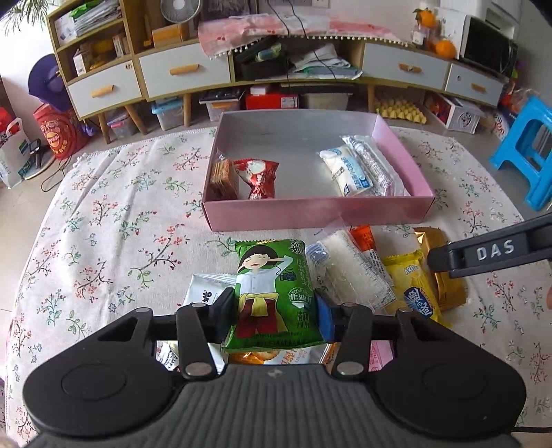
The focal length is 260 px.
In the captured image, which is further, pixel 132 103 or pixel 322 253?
pixel 132 103

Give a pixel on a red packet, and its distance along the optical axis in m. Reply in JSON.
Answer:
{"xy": [258, 176], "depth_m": 0.263}

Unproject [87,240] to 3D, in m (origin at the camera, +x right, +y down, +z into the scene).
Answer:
(-0.239, 0.008, 0.266)

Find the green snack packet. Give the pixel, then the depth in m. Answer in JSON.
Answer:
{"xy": [274, 289], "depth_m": 0.136}

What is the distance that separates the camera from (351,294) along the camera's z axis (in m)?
0.187

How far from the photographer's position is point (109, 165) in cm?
36.2

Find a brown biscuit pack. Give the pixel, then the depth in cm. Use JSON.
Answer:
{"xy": [223, 179], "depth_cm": 25.5}

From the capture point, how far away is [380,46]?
0.776 metres

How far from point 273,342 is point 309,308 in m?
0.026

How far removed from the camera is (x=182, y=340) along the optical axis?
0.073 meters

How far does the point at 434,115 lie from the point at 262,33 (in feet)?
3.399

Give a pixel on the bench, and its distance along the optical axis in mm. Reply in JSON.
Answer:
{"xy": [104, 224], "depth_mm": 282}

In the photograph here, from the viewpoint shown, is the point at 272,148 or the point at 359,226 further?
the point at 272,148

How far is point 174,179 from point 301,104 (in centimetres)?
93.0

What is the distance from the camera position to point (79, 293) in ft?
0.722

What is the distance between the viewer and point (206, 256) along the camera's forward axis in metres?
0.251

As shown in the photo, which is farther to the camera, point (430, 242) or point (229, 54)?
point (229, 54)

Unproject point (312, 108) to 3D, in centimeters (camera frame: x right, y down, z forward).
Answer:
(17.3, -56.9, 105.4)

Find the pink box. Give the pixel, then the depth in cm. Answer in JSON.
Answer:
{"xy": [317, 210], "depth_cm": 24.9}

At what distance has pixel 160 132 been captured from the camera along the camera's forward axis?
105.6cm

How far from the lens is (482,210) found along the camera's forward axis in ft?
0.942

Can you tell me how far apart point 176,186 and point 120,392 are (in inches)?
11.99
